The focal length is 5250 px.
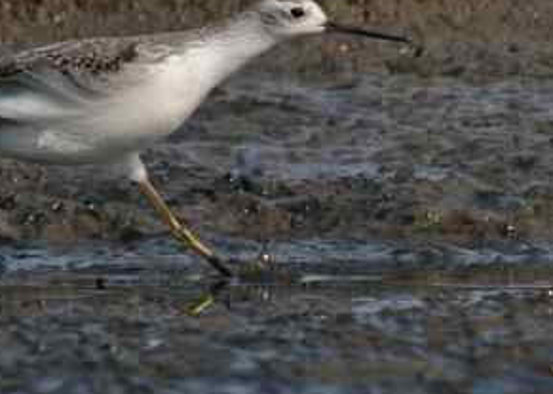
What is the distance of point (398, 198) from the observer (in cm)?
1909

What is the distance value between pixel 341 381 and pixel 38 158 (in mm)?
2758

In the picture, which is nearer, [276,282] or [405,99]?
[276,282]

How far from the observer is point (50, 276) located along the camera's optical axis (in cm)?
1745

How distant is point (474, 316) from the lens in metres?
16.0

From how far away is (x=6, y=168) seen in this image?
19857 millimetres

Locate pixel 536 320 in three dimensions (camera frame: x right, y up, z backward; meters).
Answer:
(0.79, -0.37, -15.86)

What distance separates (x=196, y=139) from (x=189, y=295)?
3940 millimetres

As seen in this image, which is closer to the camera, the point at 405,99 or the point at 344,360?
the point at 344,360

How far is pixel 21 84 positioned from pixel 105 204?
1.67m

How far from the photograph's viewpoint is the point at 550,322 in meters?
15.8

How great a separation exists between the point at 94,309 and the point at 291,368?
1.40m

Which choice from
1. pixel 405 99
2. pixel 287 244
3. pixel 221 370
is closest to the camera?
pixel 221 370

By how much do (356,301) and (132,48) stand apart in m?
1.21

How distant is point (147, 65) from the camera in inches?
671

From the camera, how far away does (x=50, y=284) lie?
17217 mm

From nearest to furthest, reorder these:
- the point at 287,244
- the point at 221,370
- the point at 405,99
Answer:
the point at 221,370 → the point at 287,244 → the point at 405,99

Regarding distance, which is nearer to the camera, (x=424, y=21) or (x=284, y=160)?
(x=284, y=160)

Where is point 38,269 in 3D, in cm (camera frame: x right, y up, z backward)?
(-80, -24, -1769)

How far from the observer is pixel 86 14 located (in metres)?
24.3

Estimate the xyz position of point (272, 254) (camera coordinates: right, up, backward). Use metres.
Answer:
(-0.01, -0.20, -18.14)

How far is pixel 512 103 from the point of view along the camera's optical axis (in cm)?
2183

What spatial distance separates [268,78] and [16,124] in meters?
5.25
